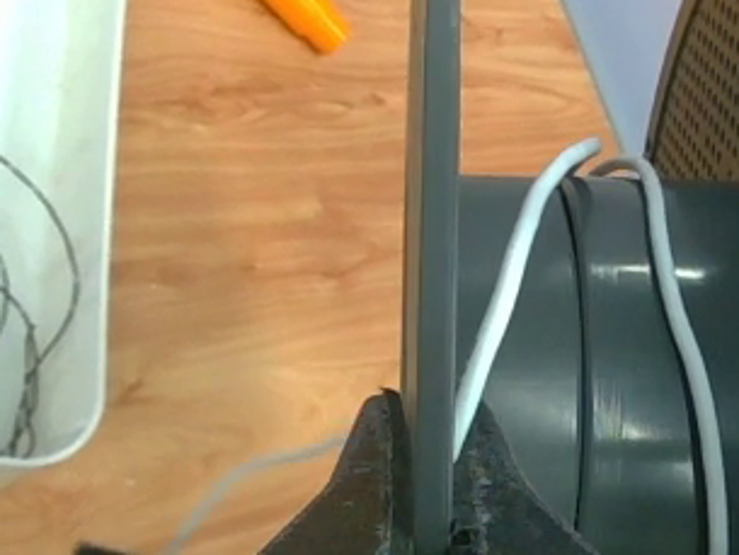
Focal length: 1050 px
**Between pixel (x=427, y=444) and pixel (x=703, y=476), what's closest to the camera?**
Pixel (x=427, y=444)

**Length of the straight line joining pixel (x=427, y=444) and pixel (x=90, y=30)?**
49 cm

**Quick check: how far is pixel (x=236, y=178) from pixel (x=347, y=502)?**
53 cm

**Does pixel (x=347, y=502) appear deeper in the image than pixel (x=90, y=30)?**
No

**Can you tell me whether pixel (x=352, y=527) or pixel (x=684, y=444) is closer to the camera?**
Pixel (x=352, y=527)

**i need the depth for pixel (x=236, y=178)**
63 cm

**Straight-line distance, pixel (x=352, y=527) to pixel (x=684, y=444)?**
7 cm

